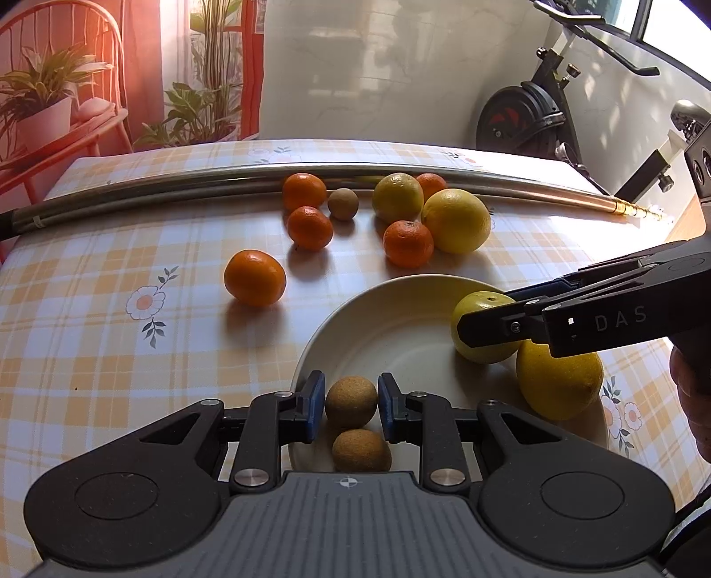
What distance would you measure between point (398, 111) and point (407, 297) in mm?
1388

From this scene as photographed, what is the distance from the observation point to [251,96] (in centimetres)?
90.6

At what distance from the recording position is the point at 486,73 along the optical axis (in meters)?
1.18

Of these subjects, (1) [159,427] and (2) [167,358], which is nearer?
(1) [159,427]

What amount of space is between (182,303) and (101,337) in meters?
0.07

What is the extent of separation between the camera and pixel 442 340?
8.34 inches

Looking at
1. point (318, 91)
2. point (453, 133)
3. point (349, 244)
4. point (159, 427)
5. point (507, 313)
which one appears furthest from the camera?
point (453, 133)

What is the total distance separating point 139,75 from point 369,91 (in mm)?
945

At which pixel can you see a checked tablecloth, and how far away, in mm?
(111, 249), 229 mm

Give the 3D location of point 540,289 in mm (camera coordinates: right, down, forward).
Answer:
(121, -7, 185)

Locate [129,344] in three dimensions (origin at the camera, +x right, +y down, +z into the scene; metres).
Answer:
(-0.141, 0.029, 0.180)

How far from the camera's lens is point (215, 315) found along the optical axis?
0.675ft

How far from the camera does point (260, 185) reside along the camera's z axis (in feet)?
0.93

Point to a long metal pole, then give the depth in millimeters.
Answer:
(177,189), 265 millimeters

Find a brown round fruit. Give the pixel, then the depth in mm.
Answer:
(352, 402), 142 mm

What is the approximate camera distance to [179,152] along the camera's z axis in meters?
0.35

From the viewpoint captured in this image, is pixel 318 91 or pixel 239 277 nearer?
pixel 239 277

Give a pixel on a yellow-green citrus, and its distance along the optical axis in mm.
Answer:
[397,198], 269 mm

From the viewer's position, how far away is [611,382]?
0.21 meters

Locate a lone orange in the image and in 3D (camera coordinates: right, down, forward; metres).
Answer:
[254,276], at (-0.057, -0.014, 0.193)

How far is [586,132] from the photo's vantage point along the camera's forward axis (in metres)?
0.98

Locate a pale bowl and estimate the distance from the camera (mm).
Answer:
(390,319), 207 mm

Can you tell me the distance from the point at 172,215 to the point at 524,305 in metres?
0.28
